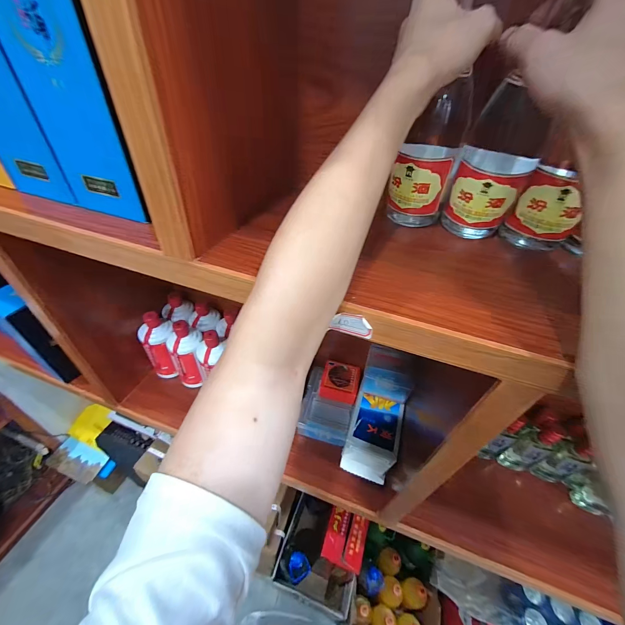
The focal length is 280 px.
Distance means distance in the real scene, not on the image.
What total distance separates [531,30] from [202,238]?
326 mm

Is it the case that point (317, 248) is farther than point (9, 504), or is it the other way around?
point (9, 504)

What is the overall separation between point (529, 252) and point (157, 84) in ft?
1.295

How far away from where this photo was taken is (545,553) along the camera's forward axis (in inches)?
21.14

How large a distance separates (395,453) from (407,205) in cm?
42.4

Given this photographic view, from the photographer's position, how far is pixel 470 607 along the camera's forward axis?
796mm

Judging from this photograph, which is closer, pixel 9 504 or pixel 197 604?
pixel 197 604

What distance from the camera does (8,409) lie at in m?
1.189

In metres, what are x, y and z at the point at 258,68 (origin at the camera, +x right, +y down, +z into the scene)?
(-0.059, -0.263, 0.303)

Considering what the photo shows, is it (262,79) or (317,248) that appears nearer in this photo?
(317,248)

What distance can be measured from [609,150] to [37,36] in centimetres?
43.9

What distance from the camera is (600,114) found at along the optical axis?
7.10 inches

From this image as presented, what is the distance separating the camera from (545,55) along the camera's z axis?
0.668 ft

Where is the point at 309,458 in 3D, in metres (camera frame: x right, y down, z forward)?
(-0.006, 0.319, 0.612)

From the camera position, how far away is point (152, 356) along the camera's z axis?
0.677m

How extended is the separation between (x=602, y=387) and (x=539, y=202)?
225mm

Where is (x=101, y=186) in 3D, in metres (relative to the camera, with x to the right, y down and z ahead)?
(-0.233, -0.139, 0.310)

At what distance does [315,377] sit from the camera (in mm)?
706

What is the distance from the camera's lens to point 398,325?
23.4 cm

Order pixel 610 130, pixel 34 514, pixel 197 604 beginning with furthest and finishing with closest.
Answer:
1. pixel 34 514
2. pixel 610 130
3. pixel 197 604

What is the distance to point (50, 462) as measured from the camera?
1.419m

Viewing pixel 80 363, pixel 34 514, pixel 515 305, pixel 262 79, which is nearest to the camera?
pixel 515 305

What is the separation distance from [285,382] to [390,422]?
0.443m
